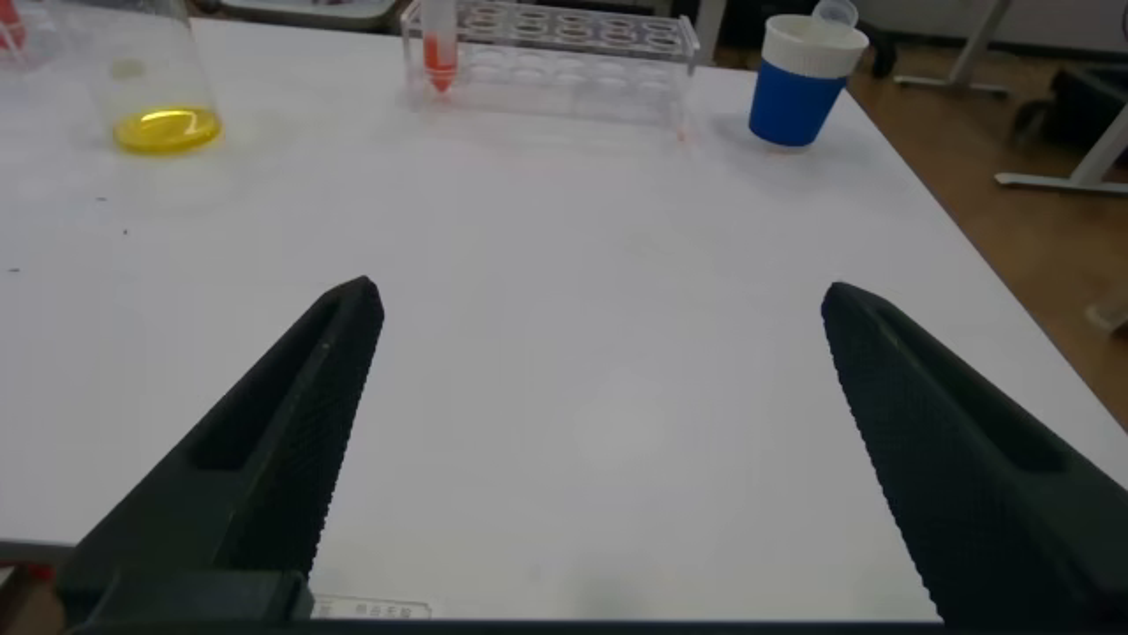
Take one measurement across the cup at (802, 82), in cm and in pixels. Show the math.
True size ≈ 6.3 cm
Edges: (760, 70), (838, 93)
Size in the image = √((838 - 760)² + (93 - 70)²) = 81 px
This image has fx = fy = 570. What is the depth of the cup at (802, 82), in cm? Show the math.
Distance = focal length × true size / size in the image = 570 × 6.3 / 81 = 44.3 cm
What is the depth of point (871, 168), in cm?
48.3
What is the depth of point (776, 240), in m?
0.395
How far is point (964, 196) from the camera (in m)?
1.948
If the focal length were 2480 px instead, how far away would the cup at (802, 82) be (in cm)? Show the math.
Distance = focal length × true size / size in the image = 2480 × 6.3 / 81 = 192.9 cm
